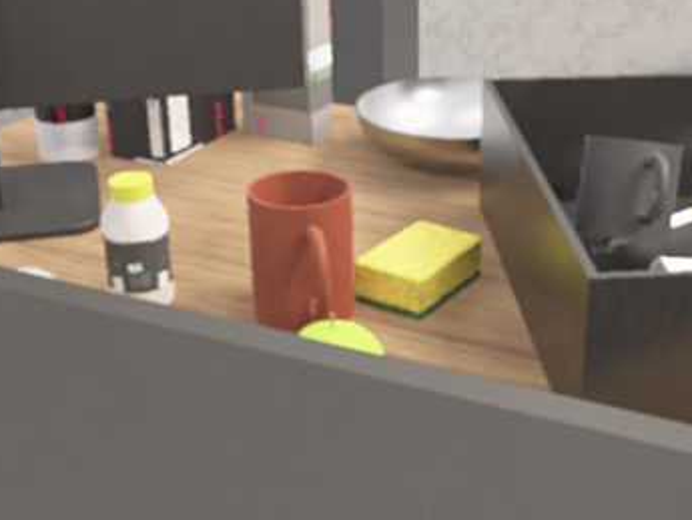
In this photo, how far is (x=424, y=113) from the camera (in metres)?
1.25

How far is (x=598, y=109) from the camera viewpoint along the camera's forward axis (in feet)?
3.40

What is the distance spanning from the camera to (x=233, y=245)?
1006 millimetres

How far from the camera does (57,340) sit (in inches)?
24.28

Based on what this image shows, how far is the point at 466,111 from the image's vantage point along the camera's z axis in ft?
4.09

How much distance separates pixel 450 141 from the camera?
3.523ft

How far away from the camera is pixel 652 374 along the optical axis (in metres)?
0.69

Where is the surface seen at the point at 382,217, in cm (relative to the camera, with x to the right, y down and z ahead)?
(3.3, -3.8, 105.4)

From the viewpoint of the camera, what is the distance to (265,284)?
855 mm

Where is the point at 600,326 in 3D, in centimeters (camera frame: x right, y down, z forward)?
(14.7, 3.8, 67.7)

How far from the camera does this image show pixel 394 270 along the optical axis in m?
0.87
